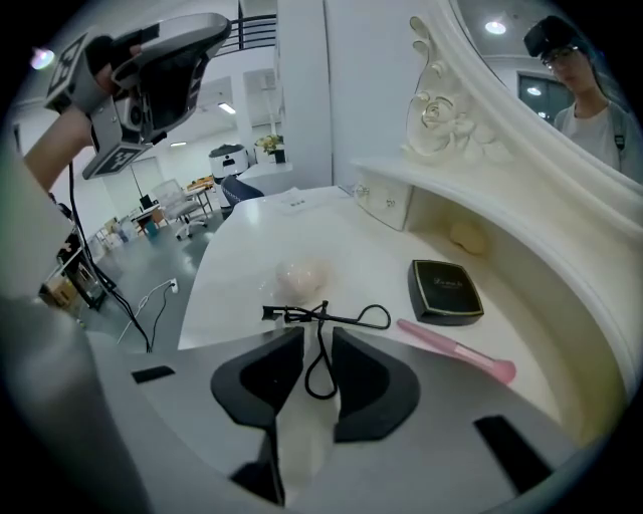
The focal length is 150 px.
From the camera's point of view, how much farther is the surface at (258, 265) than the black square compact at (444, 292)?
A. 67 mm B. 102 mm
A
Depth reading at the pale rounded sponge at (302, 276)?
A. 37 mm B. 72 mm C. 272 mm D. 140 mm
D
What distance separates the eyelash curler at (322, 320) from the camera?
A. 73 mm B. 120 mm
B
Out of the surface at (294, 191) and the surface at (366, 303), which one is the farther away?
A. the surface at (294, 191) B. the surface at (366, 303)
A
